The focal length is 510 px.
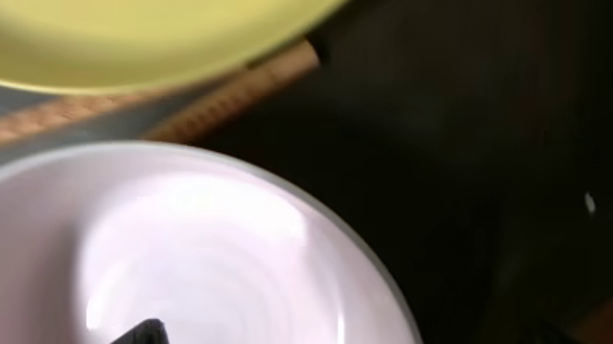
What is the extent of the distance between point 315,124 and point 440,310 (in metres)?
0.069

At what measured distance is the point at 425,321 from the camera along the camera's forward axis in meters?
0.157

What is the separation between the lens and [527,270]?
0.154m

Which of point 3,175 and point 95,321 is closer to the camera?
point 3,175

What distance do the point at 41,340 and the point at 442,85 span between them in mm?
136

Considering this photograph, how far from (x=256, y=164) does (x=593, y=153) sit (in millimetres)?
101

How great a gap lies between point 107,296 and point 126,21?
0.259 ft

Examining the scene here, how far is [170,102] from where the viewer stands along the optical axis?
0.148 meters

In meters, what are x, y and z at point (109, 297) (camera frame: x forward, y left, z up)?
(0.153, 0.058, -0.037)

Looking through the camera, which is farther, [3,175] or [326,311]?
[326,311]

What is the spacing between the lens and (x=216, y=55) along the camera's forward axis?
0.429ft

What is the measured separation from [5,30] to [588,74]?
164 mm

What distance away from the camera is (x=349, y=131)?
14.9 cm

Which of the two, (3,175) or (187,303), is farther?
(187,303)

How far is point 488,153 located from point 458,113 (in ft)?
0.049

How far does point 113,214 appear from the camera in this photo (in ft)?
0.474

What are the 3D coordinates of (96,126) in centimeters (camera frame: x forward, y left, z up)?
(14.9, 6.0, 1.3)

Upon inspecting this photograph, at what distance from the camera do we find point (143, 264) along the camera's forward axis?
0.151m

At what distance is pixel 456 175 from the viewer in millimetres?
150

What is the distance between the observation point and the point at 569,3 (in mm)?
144

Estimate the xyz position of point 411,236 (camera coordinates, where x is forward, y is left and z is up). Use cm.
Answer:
(15.3, -3.2, -2.0)
